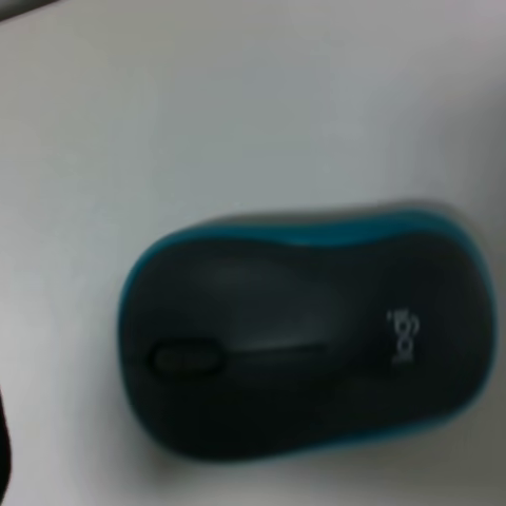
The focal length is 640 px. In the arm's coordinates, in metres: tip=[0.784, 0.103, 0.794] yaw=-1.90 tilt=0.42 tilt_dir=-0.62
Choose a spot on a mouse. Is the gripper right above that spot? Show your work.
Mouse: at (280, 337)
Spot straight below the gripper: (237, 367)
Gap right in the picture ≈ 0.012 m
Gap up in the picture ≈ 0.008 m
Picture right, in the arm's axes = (cos(yaw), sin(yaw)) = (cos(-1.90), sin(-1.90)) = (-0.323, -0.946)
Picture up, in the arm's axes = (-sin(yaw), cos(yaw)) = (0.946, -0.323)
Move = gap right × picture right + gap up × picture up = 0.012 × (-0.323, -0.946) + 0.008 × (0.946, -0.323) = (0.004, -0.014) m
New position = tip + move = (0.784, 0.103) + (0.004, -0.014) = (0.788, 0.089) m
Length of the move = √(0.004² + (-0.014)²) = 0.015 m
Lined up (within 0.02 m)? 0.015 < 0.02, so yes
